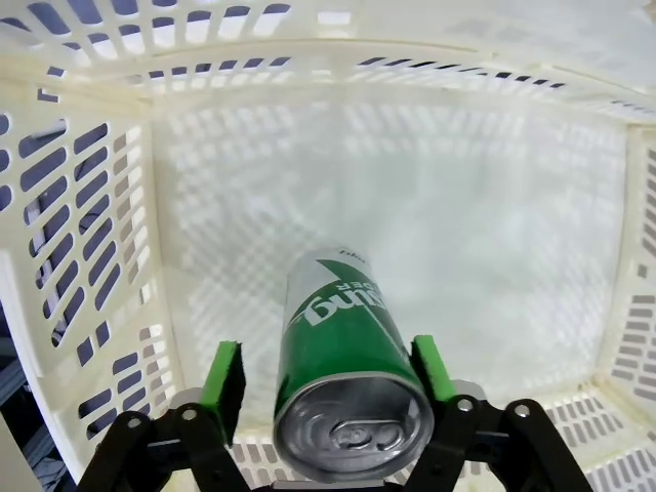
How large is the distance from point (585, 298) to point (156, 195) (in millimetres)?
326

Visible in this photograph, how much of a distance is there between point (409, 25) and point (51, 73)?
0.436 ft

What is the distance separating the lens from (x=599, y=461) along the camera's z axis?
0.180 metres

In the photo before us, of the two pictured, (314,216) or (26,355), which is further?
(314,216)

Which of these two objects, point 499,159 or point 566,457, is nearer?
point 566,457

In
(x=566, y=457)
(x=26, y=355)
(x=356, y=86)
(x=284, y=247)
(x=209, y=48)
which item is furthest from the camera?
(x=284, y=247)

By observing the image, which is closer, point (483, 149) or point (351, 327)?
point (351, 327)

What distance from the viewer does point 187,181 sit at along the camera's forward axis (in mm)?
212

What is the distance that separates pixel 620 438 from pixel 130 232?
1.206 ft

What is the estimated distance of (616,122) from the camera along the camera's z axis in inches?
8.31

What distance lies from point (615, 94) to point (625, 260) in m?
0.165

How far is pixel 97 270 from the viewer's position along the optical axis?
0.149 metres

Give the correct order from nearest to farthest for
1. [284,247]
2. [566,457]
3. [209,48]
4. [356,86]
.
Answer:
[566,457] < [209,48] < [356,86] < [284,247]

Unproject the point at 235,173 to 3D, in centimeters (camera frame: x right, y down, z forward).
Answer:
(-5.4, -4.7, 21.3)

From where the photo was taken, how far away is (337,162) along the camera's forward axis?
0.708 ft

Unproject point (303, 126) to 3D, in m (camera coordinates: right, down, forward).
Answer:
(-0.013, -0.074, 0.209)

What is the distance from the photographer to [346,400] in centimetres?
10.5

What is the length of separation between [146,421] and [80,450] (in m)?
0.061

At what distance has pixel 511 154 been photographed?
219mm

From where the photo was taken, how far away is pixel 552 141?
0.714ft

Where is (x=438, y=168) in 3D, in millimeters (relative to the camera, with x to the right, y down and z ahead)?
(69, -53, 220)

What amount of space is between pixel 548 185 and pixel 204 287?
24.4 cm

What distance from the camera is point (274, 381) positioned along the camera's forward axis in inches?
9.86
